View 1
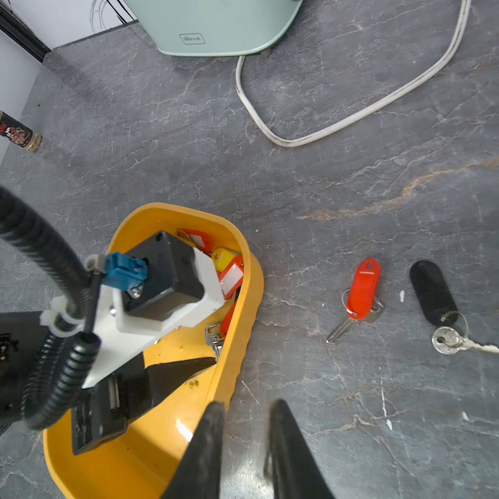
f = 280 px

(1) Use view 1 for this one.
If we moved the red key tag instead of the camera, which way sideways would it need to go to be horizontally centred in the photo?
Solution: left
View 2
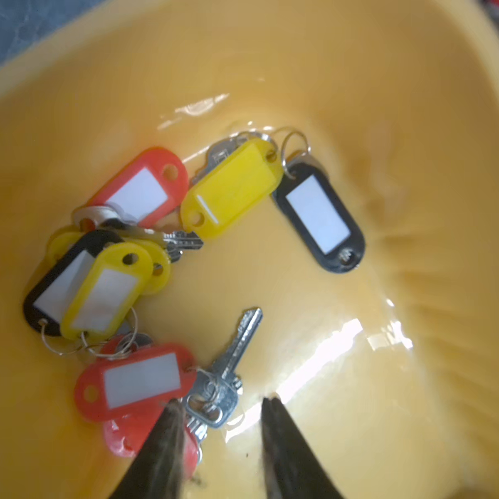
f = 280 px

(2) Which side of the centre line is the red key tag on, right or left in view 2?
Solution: left
